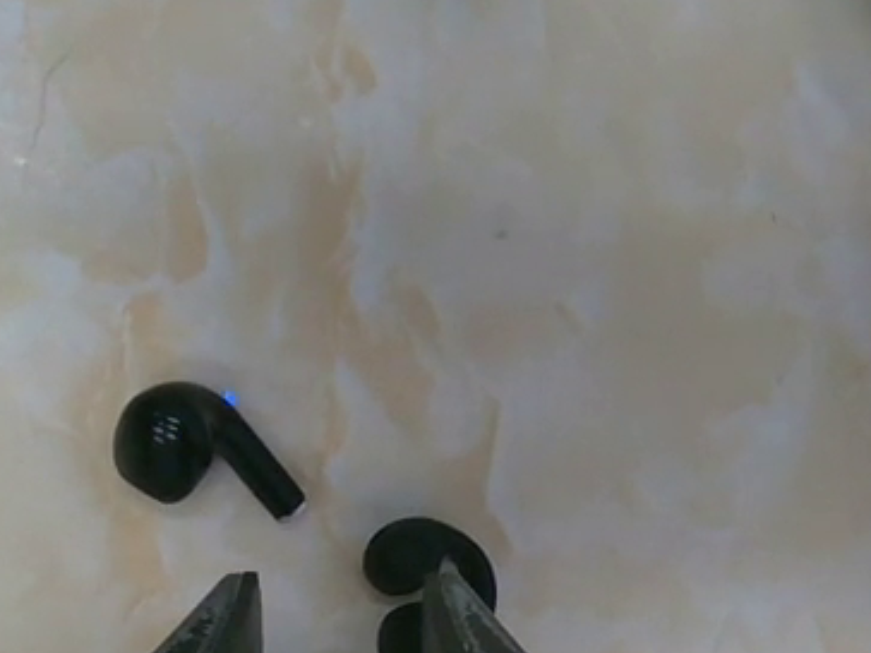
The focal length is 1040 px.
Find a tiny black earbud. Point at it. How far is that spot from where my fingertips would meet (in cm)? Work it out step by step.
Where the fingertips would meet: pixel (342, 604), depth ~ 14.9 cm
Tiny black earbud: pixel (181, 423), depth ~ 15.3 cm
Forward = object depth - fingertip depth = 15.3 - 14.9 = 0.4 cm
Right of the fingertips ~ -2.4 cm
Down from the fingertips ~ -2.6 cm
Total distance = sqrt(forward**2 + right**2 + down**2) = sqrt(0.4**2 + (-2.4)**2 + (-2.6)**2) = 3.6 cm
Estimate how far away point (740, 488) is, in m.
0.188
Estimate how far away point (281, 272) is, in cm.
16.0
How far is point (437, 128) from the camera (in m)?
0.162
